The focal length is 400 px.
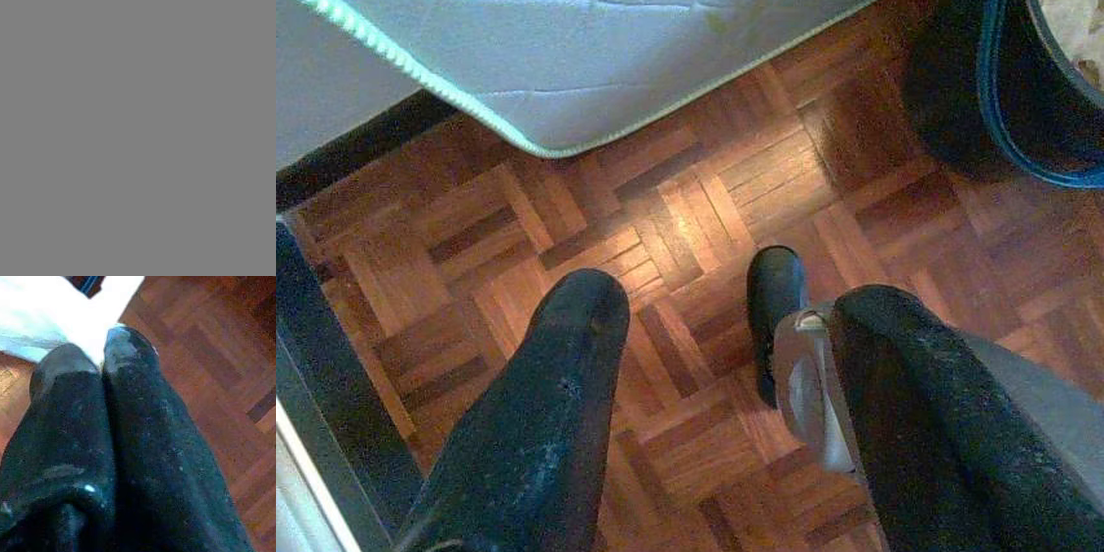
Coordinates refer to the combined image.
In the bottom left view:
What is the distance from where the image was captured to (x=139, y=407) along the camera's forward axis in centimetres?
6.3

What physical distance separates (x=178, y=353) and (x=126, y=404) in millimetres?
644

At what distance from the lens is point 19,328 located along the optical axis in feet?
0.290

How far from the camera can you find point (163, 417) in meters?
0.062

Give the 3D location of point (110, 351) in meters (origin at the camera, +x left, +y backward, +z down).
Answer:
(0.006, -0.078, -0.012)

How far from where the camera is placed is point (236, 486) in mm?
730

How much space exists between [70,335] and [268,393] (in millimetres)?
694

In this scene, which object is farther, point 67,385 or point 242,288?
point 242,288

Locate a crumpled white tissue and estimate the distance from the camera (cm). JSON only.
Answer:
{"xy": [19, 298], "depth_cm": 8.5}

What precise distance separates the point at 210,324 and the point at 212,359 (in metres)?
0.060

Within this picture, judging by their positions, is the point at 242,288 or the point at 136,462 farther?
the point at 242,288

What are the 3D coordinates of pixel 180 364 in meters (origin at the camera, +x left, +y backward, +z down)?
(-0.071, -0.697, -0.085)

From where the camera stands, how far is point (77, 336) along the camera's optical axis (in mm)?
82

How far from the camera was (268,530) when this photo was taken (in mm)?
745

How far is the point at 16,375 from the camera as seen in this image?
63.0cm

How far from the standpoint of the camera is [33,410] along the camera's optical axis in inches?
2.51

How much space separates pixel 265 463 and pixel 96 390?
718 millimetres
